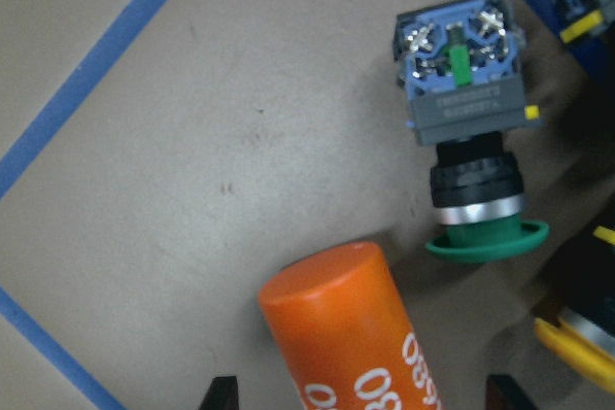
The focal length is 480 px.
Q: I'd like to know the vertical offset, gripper frame, from my fingers' line to the orange cylinder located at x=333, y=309. In cm, please.
A: Up by 3.1 cm.
Q: lateral offset of the orange cylinder from the gripper fingers? In cm, please.
A: Left by 1.1 cm.
